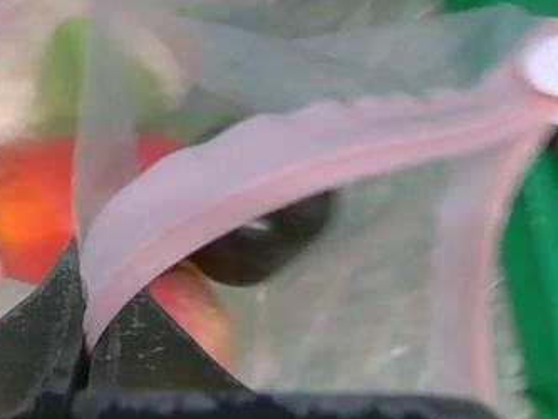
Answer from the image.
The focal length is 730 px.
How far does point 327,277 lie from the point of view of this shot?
Roughly 0.427 m from the viewpoint.
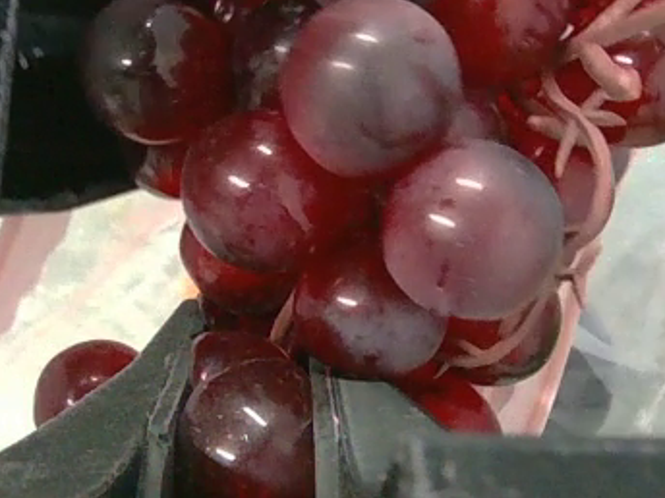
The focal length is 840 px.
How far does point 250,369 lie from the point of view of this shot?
Roughly 0.103 m from the viewpoint.
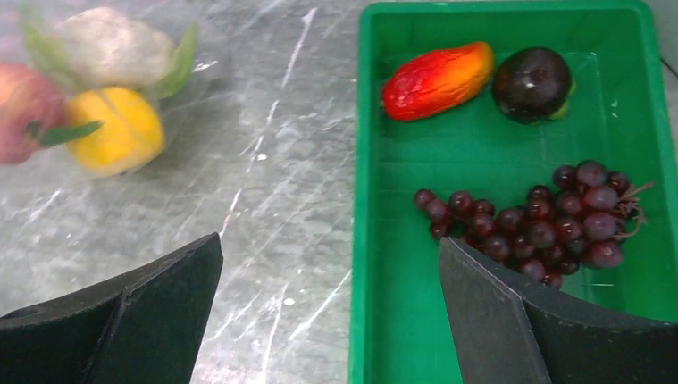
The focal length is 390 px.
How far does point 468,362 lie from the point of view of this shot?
Roughly 0.113 m from the viewpoint.
